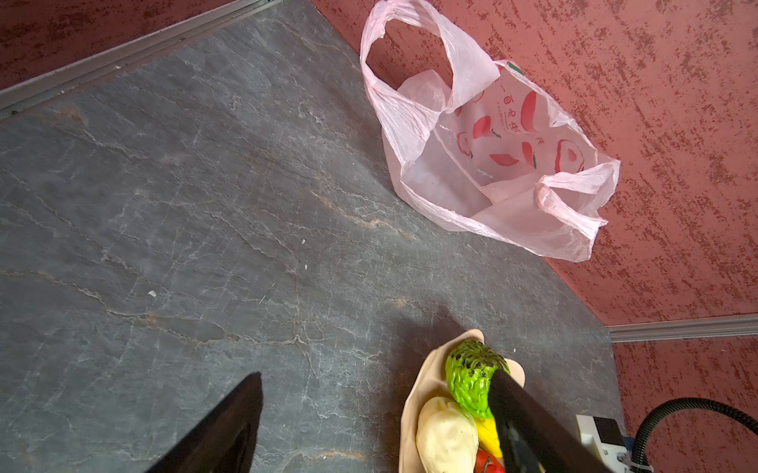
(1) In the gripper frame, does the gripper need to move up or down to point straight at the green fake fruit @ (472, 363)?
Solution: down
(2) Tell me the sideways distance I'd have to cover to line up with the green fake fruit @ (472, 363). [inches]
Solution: 4.2 in to the right
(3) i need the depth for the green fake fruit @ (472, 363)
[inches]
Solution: approximately 11.3 in
